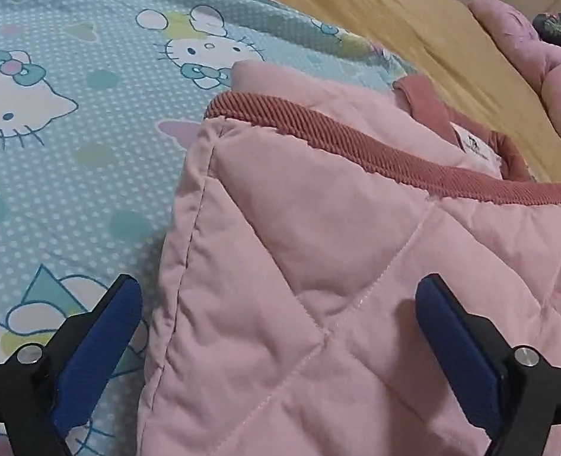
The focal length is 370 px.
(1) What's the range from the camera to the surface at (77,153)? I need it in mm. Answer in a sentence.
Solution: The surface at (77,153) lies at roughly 184 mm from the camera.
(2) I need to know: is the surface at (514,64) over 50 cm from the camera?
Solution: Yes.
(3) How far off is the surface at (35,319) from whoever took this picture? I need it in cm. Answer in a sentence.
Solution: Along the camera's viewing axis, the surface at (35,319) is 13.5 cm out.
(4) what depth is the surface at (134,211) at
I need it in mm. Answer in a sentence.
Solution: The camera is separated from the surface at (134,211) by 187 mm.
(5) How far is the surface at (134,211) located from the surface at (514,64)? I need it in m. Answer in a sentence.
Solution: The distance from the surface at (134,211) to the surface at (514,64) is 1.462 m.
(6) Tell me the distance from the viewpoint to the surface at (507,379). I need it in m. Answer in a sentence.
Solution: The estimated depth of the surface at (507,379) from the camera is 0.070 m.
